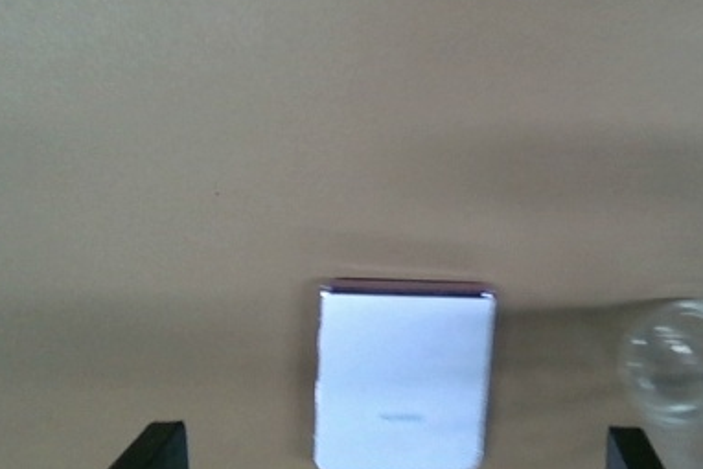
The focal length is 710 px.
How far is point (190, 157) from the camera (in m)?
0.303
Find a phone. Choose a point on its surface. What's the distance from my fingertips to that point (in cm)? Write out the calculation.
Where the fingertips would meet: pixel (404, 444), depth ≈ 16.4 cm
Phone: pixel (405, 377), depth ≈ 31.5 cm
Ahead = object depth − fingertip depth = 31.5 − 16.4 = 15.1 cm
Right of the fingertips ≈ -1.0 cm
Down from the fingertips ≈ 2.6 cm
Total distance = √(ahead² + right² + down²) = √(15.1² + (-1.0)² + 2.6²) = 15.4 cm
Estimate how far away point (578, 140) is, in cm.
31.7
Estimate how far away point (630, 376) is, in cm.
33.8
